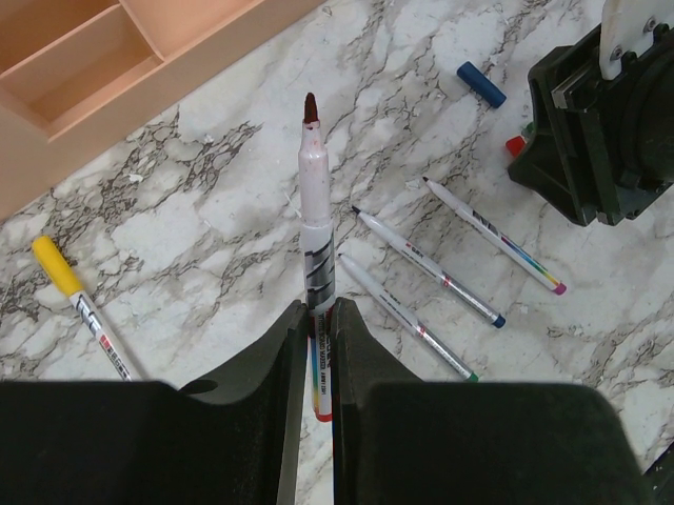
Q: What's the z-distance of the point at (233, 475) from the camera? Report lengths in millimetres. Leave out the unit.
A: 54
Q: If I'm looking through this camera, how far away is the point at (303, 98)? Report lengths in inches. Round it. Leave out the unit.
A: 12
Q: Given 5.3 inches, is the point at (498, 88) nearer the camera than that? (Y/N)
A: N
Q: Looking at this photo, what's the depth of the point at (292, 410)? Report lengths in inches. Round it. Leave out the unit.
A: 4
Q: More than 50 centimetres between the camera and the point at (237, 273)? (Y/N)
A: N
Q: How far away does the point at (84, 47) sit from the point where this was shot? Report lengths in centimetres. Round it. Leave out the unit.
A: 23
